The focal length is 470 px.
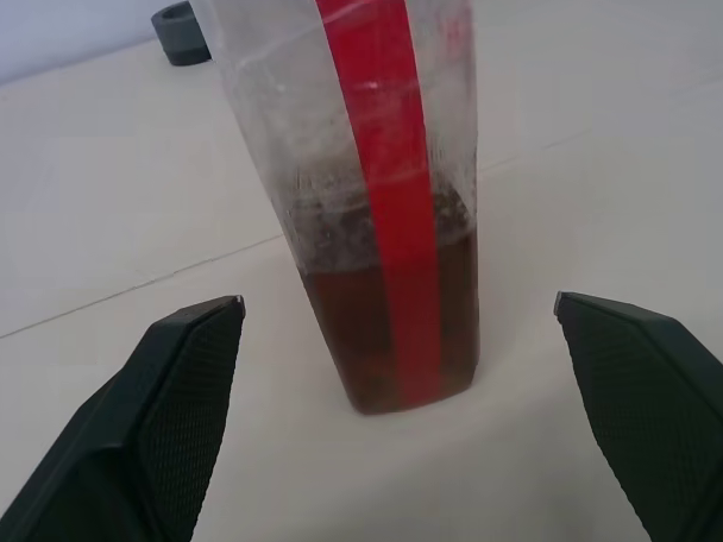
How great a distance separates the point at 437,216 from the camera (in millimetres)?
103

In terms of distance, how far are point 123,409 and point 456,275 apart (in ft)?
0.255

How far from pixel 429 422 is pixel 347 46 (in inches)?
4.14

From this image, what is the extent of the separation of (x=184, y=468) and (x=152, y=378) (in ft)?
0.049

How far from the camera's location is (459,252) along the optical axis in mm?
111

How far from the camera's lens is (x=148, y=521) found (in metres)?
0.062

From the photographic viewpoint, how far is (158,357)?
0.229 ft

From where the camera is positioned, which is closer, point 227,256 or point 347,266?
point 347,266

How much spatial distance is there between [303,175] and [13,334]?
0.194 metres

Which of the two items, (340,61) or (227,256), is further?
(227,256)

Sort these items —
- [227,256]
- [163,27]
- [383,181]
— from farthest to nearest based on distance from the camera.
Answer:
[163,27], [227,256], [383,181]

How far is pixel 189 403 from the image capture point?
0.071 meters

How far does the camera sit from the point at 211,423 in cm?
7.9

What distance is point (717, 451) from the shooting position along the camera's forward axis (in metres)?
0.059

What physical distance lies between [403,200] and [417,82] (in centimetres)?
2.4

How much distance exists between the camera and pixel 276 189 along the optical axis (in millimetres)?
100

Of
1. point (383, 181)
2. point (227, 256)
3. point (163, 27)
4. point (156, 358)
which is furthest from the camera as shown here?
point (163, 27)

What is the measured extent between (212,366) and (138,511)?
2.6 centimetres

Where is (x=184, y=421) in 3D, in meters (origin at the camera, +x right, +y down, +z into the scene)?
(-0.026, 0.022, 0.070)

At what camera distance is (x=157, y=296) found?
213mm

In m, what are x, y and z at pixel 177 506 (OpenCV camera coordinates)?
(-0.027, 0.034, 0.067)

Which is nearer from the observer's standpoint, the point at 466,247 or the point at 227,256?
the point at 466,247

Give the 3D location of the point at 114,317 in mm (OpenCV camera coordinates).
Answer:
(-110, 21, 208)
